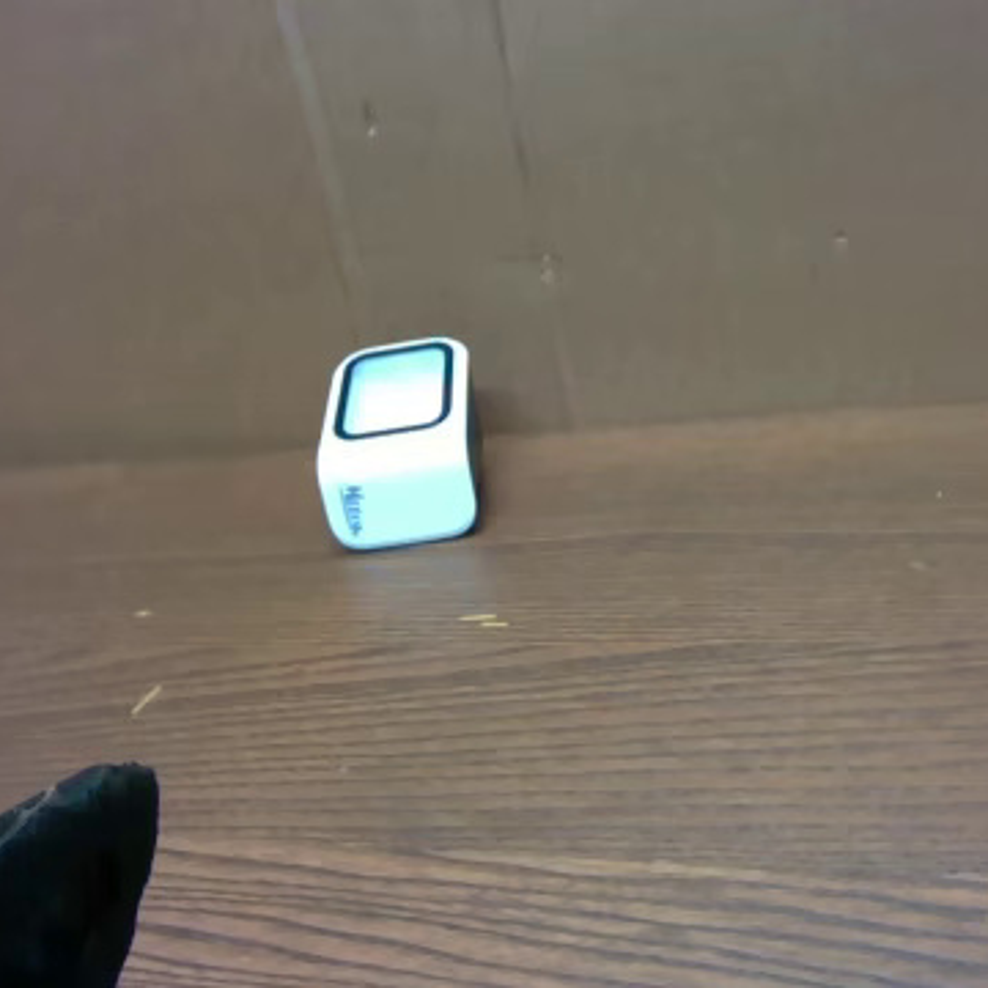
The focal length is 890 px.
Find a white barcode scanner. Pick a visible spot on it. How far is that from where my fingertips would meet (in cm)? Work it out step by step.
Where the fingertips would meet: pixel (574, 816), depth: about 9.5 cm
White barcode scanner: pixel (399, 451), depth: about 51.7 cm
Forward = object depth - fingertip depth = 51.7 - 9.5 = 42.2 cm
Right of the fingertips: about -10.2 cm
Down from the fingertips: about -5.7 cm
Straight-line distance = sqrt(forward^2 + right^2 + down^2) = sqrt(42.2^2 + (-10.2)^2 + (-5.7)^2) = 43.8 cm
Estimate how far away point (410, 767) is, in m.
0.37
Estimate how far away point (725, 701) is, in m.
0.37
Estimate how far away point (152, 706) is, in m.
0.43
